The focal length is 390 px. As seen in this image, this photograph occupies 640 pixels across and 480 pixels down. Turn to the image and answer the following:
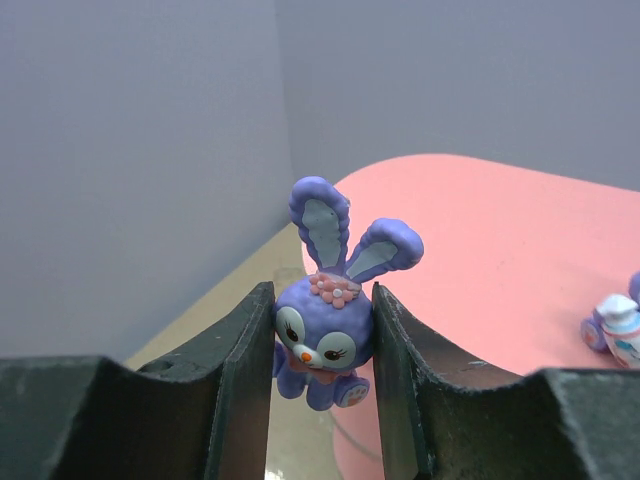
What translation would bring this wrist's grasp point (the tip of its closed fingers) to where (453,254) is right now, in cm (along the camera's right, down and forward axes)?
(7.8, -1.3, 9.2)

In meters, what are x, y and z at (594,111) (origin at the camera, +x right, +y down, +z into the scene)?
(0.324, -0.164, 0.472)

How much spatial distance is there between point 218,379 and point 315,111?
71.8cm

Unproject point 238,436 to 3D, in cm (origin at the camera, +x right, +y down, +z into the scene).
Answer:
(-1.6, 3.5, 7.1)

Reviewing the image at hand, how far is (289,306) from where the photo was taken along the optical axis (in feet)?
0.402

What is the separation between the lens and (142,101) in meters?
0.526

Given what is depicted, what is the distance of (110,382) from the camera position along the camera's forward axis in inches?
1.40

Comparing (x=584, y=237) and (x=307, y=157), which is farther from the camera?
(x=307, y=157)

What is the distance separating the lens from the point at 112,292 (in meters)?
0.593

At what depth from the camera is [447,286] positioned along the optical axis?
225mm

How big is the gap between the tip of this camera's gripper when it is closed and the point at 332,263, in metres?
0.025

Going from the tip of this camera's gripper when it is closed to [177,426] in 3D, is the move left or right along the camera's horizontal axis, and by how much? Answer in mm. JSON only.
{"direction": "left", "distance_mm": 18}

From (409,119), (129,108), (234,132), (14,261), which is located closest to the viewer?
(14,261)

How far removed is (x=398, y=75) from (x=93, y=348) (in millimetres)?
626

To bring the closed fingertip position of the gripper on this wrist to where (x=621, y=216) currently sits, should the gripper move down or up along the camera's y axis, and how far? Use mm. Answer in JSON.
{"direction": "up", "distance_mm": 37}

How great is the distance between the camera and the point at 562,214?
0.254 metres

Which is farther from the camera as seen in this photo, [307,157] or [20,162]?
[307,157]

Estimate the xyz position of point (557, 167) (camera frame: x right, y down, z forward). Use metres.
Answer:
(0.315, -0.108, 0.535)

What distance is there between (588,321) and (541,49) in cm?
41.0

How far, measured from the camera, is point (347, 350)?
121 mm

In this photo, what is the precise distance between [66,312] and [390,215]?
504mm

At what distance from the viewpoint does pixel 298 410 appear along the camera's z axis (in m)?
0.544

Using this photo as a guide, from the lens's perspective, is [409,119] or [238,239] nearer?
[409,119]

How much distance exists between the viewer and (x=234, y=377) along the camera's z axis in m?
0.069

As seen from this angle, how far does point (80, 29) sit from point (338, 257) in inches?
19.26

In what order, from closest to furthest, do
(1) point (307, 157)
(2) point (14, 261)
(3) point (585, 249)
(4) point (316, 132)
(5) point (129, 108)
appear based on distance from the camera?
(3) point (585, 249) < (2) point (14, 261) < (5) point (129, 108) < (4) point (316, 132) < (1) point (307, 157)

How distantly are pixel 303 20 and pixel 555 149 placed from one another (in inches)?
17.02
